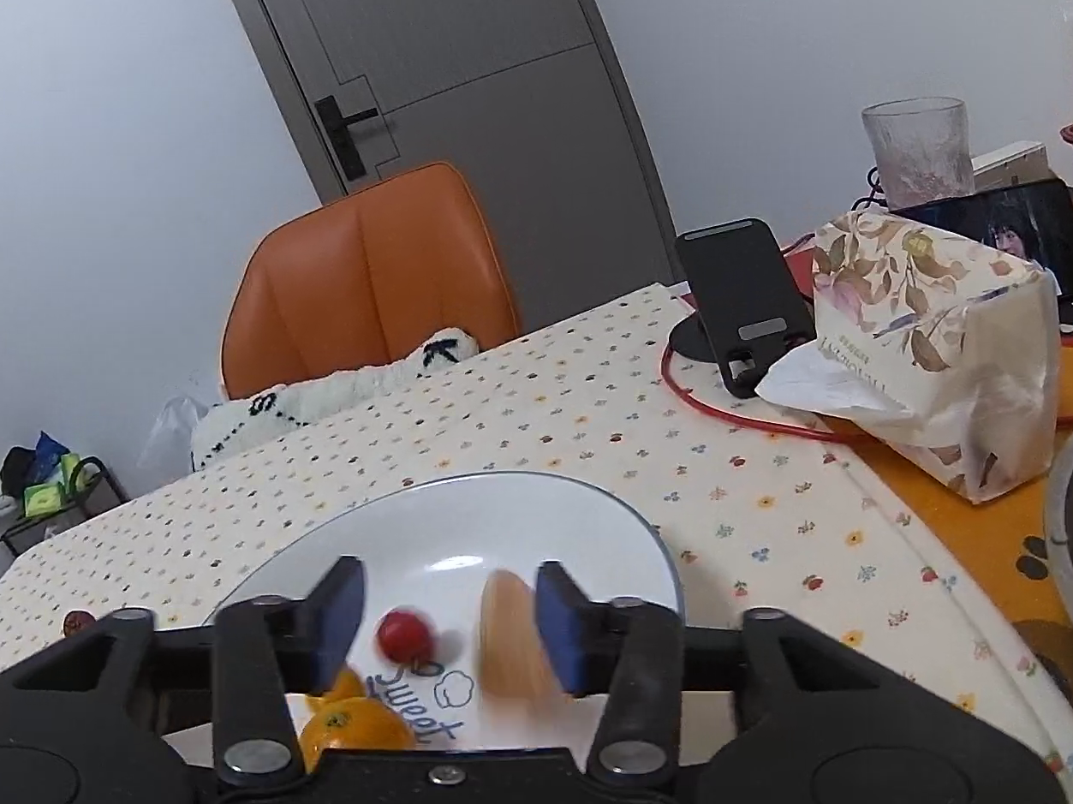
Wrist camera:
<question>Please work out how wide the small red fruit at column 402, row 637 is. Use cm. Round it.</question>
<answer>The true width of the small red fruit at column 402, row 637 is 2 centimeters.</answer>
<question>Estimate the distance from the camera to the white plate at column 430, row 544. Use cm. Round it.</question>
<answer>Measured from the camera, the white plate at column 430, row 544 is 28 centimeters away.</answer>
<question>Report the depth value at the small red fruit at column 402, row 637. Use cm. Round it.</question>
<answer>The camera sees the small red fruit at column 402, row 637 at a depth of 23 centimeters.</answer>
